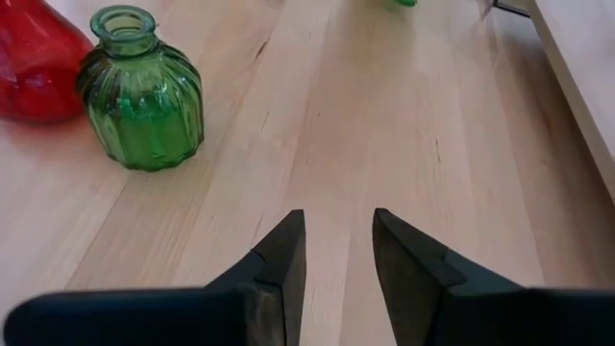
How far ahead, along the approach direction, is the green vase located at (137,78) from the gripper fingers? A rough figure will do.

7 cm ahead.

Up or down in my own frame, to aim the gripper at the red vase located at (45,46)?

Move the gripper up.

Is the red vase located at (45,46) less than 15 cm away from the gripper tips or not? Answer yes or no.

No

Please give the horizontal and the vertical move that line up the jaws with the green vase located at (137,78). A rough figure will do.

That's 10 cm left and 5 cm up.

